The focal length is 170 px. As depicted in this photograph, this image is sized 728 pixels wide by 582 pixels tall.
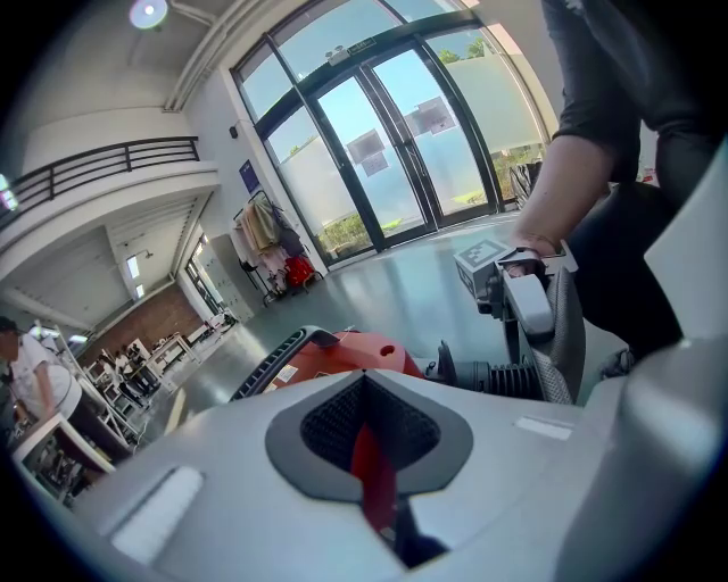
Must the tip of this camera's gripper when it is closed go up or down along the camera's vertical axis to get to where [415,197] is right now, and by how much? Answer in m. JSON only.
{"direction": "up", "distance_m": 1.159}

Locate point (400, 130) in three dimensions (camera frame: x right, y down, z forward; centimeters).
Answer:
(42.9, -185.4, 159.1)

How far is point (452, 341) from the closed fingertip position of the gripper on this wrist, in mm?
631

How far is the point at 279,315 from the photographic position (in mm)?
1942

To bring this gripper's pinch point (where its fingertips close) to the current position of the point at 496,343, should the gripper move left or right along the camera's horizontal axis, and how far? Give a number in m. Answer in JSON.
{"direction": "right", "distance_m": 0.456}

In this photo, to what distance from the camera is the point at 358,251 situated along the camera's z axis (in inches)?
100.22

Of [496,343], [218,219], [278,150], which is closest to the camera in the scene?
[496,343]

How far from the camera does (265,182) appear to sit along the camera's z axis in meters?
2.031

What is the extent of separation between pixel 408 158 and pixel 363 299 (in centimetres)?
176.4

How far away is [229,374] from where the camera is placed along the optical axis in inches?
44.34

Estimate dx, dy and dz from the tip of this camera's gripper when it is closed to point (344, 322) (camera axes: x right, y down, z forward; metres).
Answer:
(-0.145, 0.184, 1.023)

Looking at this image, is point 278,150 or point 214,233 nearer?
point 278,150

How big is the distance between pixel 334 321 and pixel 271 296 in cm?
205.2

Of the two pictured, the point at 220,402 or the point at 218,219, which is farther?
the point at 218,219

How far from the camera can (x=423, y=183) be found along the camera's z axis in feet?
6.051

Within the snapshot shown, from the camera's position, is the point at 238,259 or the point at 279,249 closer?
the point at 279,249

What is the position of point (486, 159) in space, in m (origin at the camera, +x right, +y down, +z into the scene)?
(1.407, -1.475, 1.470)

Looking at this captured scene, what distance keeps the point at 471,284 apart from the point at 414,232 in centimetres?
212.8

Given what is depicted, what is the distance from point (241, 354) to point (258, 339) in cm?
22.3

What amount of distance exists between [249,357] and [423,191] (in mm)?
2543

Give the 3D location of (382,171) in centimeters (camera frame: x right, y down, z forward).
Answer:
(22.6, -144.2, 189.9)

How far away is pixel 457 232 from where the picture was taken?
171.5 centimetres

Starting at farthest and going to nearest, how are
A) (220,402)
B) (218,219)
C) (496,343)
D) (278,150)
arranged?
(218,219) → (278,150) → (220,402) → (496,343)

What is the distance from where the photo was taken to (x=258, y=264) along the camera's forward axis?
235.8 cm

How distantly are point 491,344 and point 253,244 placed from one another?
8.272ft

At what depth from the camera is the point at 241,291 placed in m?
2.737

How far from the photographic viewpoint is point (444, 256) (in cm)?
134.3
